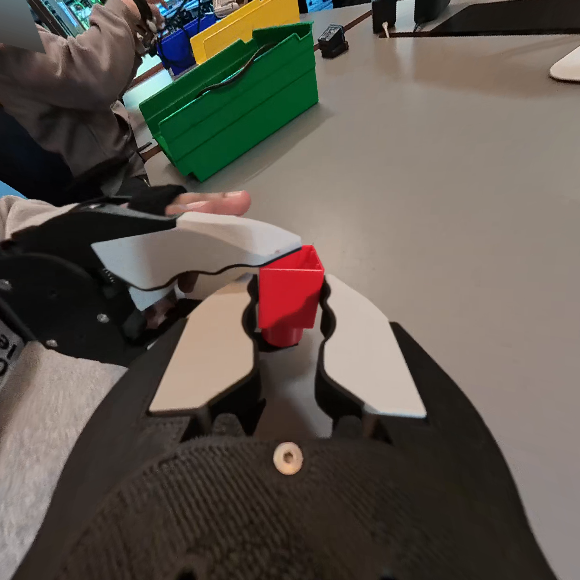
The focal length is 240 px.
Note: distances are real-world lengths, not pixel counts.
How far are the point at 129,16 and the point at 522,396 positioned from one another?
1129 mm

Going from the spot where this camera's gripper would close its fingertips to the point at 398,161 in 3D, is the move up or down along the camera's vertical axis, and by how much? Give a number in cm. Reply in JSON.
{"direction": "up", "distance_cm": 14.5}

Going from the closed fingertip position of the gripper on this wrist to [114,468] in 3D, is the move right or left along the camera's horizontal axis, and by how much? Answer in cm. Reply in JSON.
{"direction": "left", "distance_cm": 3.7}

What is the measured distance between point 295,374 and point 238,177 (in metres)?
0.335

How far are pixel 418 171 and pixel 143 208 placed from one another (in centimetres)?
27.5

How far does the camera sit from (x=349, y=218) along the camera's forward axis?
264 millimetres

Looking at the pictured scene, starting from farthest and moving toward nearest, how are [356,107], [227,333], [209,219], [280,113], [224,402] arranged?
[280,113] > [356,107] > [209,219] > [227,333] > [224,402]

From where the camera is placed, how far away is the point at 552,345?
0.148 m

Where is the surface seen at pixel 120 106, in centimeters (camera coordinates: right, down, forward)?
(-62.2, -67.1, 89.1)

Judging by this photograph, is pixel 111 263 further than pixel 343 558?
Yes

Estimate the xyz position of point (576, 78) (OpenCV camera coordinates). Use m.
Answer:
(0.303, -0.224, 0.257)

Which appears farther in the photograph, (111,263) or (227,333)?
(111,263)

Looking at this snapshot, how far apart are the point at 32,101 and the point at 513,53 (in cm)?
109.1

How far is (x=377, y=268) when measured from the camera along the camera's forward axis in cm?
22.0

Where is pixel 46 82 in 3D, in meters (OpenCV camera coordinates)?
(-0.627, -0.532, 0.626)

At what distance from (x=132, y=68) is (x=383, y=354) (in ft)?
3.400

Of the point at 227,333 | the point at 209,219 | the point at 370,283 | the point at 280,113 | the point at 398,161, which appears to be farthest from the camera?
the point at 280,113

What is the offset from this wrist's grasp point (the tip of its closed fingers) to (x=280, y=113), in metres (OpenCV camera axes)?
(-0.016, -0.299, 0.277)

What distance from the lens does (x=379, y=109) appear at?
1.197 ft

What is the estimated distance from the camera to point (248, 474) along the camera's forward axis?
4.8 cm

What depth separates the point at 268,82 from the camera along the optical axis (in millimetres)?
381

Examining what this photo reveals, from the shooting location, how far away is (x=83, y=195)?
797 mm

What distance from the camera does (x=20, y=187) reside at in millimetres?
767

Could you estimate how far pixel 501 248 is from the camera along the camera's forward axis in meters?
0.191

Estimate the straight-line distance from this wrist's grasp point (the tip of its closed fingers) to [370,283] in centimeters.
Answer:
9.8

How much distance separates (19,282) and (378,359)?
16.1 centimetres

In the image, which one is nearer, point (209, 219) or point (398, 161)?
point (209, 219)
